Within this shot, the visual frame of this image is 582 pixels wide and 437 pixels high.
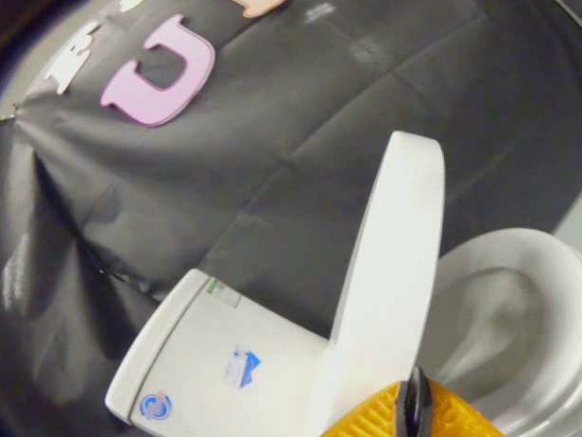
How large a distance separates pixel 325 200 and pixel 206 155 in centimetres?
30.8

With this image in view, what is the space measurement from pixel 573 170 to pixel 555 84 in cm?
29.8

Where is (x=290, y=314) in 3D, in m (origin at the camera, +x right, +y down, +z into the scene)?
(-0.012, 0.278, 0.774)

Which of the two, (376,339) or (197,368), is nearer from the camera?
(376,339)

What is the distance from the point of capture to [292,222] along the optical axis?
0.71m

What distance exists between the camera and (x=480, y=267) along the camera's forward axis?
302 millimetres

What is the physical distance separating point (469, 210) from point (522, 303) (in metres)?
0.48

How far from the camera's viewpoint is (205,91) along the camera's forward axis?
2.172 feet

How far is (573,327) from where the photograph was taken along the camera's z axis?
0.15 meters

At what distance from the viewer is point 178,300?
0.46 meters

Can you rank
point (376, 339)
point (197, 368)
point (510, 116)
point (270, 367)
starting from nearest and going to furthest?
point (376, 339) → point (197, 368) → point (270, 367) → point (510, 116)

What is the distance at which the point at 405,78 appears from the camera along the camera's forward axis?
0.59 m

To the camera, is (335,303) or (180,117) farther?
(335,303)

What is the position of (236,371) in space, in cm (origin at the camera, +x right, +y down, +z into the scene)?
(-9.9, 24.0, 40.2)

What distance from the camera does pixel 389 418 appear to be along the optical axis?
87mm

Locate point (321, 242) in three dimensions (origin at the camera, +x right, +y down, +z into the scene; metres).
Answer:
(0.071, 0.063, 0.713)

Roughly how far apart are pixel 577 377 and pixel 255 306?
1.635ft

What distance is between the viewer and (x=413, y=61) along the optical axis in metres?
0.58

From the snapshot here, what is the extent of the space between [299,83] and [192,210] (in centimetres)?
40.1

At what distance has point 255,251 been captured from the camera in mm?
738

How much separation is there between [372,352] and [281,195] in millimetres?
594

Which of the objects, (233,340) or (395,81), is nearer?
(233,340)

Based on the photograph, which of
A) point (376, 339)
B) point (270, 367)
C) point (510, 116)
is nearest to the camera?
point (376, 339)
